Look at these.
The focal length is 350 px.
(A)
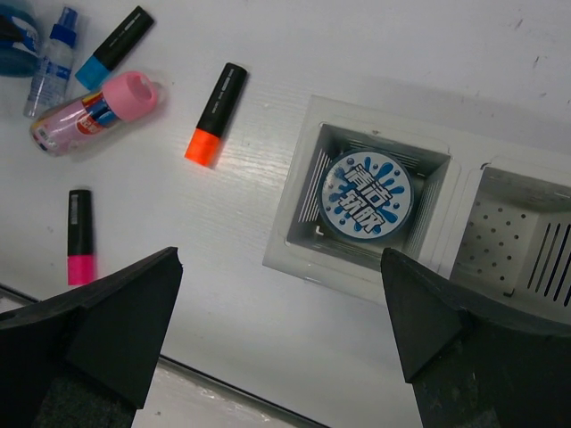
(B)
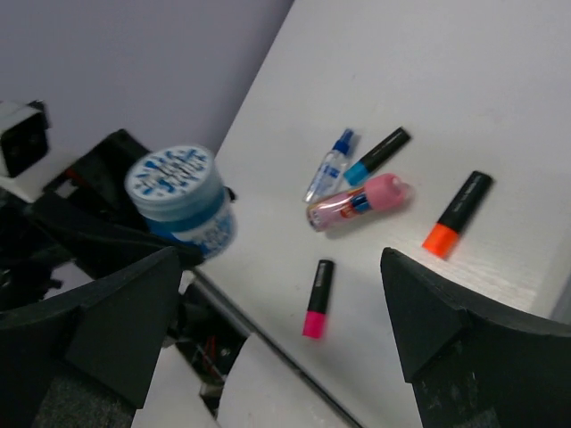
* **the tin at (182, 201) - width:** 0.060 metres
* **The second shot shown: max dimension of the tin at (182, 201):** 0.089 metres
